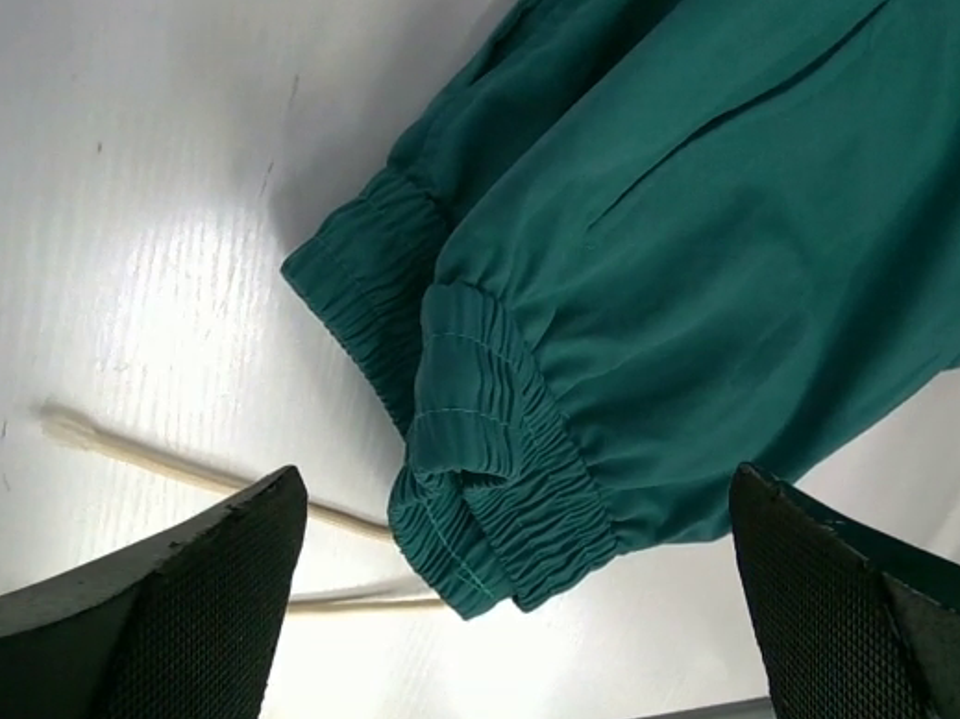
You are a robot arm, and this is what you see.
Moving straight along its axis, the tool tip reaches the level of the cream drawstring after 5.7 centimetres.
From the end effector fingertips to the teal cloth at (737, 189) it is 16.4 centimetres.
To center on the cream drawstring, the arm must translate left.
